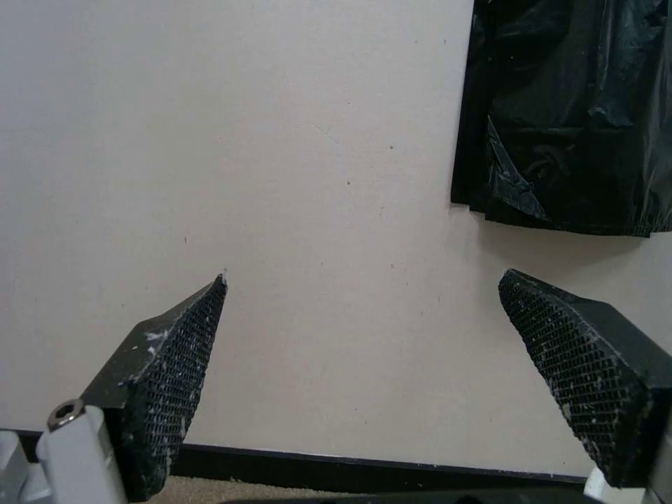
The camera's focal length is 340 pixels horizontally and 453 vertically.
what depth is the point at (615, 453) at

7.7 centimetres

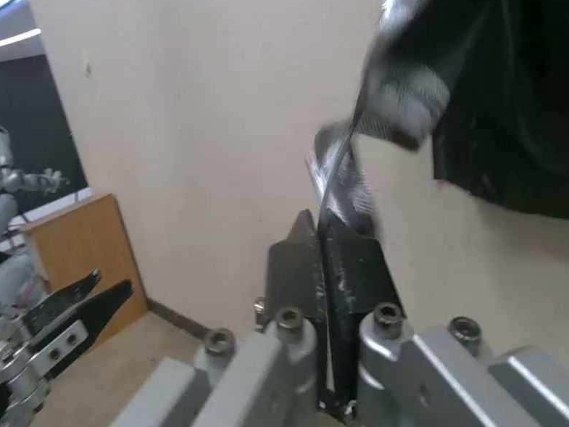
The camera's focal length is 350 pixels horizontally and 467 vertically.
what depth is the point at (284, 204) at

69.2 centimetres

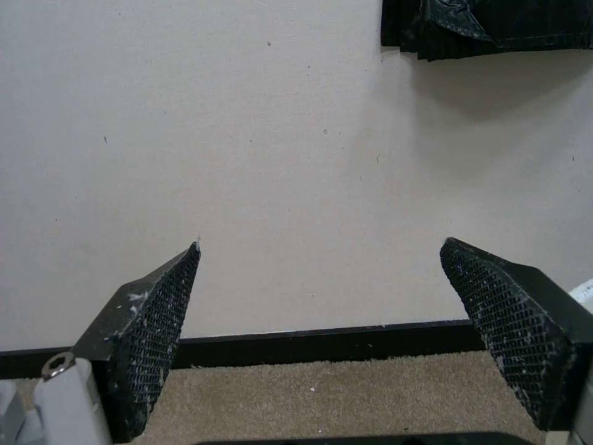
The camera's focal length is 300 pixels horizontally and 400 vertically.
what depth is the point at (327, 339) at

55.8 centimetres

